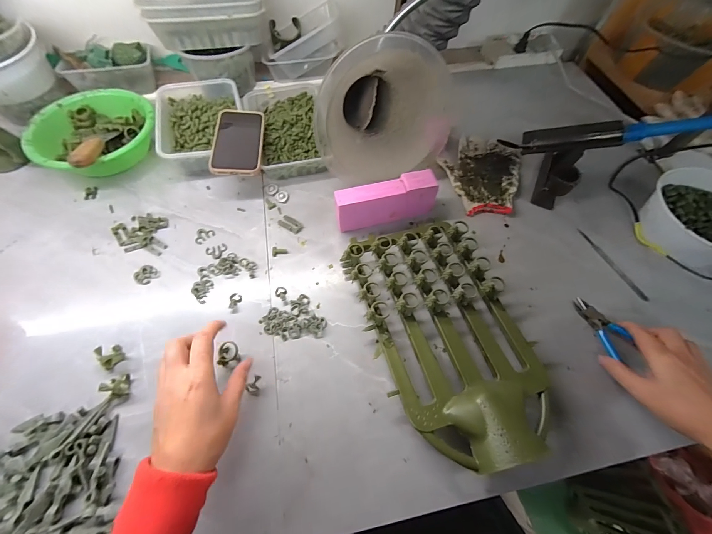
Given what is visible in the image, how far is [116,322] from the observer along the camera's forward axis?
1.372ft

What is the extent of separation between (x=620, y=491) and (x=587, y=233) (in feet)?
2.42

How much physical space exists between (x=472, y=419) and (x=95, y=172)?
0.66 metres

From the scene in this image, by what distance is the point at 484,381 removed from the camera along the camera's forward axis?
353 millimetres

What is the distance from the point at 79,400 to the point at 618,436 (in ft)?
2.19

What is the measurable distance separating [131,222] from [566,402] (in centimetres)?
70.2

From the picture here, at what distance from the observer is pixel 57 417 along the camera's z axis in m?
0.36

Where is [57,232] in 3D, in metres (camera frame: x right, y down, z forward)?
(-0.486, -0.057, 0.486)

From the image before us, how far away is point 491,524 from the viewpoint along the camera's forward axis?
0.37m

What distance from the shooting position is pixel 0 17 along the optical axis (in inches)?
20.28

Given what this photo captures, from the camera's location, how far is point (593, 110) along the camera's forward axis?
0.67m

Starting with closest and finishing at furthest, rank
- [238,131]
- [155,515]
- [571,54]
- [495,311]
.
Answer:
[155,515] → [495,311] → [238,131] → [571,54]

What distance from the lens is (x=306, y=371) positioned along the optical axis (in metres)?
0.39

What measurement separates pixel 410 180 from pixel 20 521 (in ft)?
2.00

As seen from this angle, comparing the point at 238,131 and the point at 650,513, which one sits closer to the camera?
the point at 238,131

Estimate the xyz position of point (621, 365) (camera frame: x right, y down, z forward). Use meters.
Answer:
(0.332, 0.124, 0.374)

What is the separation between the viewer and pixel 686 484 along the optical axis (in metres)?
0.65

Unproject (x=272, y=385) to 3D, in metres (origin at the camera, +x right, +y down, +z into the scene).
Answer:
(-0.108, 0.153, 0.387)

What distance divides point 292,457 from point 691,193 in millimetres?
753

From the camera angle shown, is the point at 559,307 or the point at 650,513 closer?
the point at 559,307

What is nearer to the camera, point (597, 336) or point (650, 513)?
point (597, 336)

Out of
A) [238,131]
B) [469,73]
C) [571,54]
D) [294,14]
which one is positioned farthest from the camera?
[571,54]

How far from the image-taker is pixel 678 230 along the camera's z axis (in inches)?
17.58
